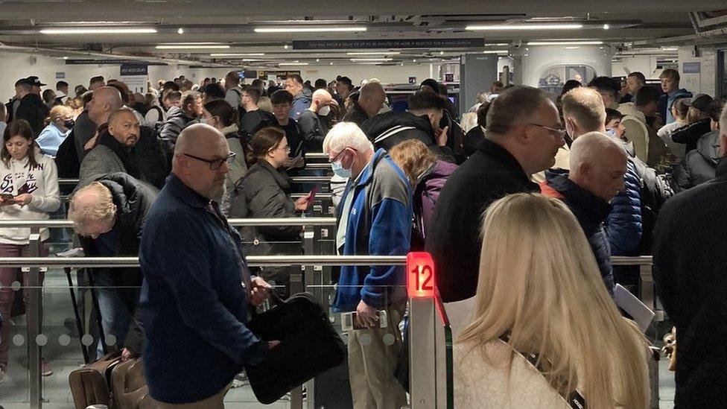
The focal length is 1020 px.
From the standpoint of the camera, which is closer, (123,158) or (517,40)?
(123,158)

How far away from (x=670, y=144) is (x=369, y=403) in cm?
748

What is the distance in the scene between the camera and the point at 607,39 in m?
18.9

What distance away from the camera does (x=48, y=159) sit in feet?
25.4

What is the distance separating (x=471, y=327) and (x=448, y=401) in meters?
0.74

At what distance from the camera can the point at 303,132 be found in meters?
11.4

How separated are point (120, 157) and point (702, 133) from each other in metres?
4.94

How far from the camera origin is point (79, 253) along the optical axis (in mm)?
6551

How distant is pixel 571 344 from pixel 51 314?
3429mm

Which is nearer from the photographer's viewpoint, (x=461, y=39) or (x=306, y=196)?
(x=306, y=196)

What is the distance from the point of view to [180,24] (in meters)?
15.1

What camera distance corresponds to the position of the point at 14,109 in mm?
15492

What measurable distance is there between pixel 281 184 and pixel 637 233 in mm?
2762

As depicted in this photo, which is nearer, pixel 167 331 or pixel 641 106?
pixel 167 331

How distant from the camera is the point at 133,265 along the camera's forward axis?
5.06 m

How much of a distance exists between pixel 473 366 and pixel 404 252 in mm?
2637

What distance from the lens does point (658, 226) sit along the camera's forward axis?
11.0ft

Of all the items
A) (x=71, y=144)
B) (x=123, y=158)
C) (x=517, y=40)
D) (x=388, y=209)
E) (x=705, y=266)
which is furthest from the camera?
(x=517, y=40)

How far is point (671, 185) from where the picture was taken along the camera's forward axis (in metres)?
7.48

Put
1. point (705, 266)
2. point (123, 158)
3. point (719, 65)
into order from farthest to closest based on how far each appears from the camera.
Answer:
point (719, 65) → point (123, 158) → point (705, 266)

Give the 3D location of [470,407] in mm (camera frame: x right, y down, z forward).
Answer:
(252, 480, 2398)

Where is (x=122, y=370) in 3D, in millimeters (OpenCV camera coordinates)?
(-1076, 741, 4539)

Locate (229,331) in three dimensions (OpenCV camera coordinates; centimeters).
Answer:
(-47, 44, 356)
